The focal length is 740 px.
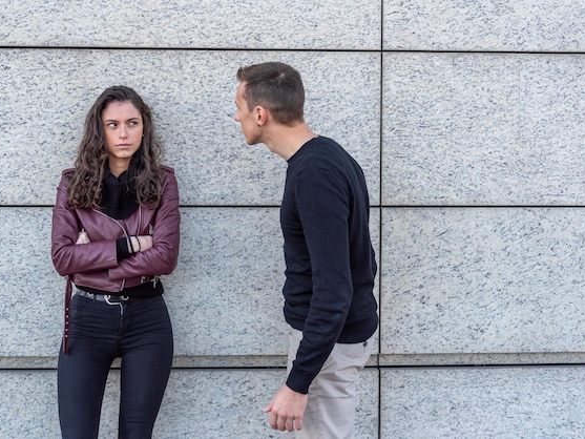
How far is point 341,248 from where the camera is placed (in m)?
2.62

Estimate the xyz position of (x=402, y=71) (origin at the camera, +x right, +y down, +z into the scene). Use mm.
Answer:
(627, -838, 4205)

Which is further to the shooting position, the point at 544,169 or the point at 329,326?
the point at 544,169

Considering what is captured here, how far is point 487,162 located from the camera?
4.26m

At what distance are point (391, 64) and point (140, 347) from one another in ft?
6.79

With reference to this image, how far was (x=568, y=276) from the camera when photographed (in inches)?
170

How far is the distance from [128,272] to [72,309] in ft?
1.13

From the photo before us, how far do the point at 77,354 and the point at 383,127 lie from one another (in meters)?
2.05

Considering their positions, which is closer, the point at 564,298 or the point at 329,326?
the point at 329,326

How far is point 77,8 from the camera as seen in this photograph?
4.12 metres

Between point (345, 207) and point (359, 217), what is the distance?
0.59 ft

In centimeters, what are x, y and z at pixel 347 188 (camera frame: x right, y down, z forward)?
(20, -11, 272)

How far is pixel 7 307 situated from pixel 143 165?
48.6 inches

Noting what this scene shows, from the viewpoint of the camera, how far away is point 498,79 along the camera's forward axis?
4.24 m

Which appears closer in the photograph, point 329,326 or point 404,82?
point 329,326

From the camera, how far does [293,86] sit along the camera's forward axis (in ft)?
9.47

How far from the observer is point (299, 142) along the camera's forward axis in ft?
9.47

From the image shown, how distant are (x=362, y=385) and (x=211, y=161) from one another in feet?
5.12

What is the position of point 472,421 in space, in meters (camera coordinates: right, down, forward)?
(1.06, 1.19, 4.35)

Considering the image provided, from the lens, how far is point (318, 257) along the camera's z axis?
2.61 meters

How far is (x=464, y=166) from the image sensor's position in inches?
167
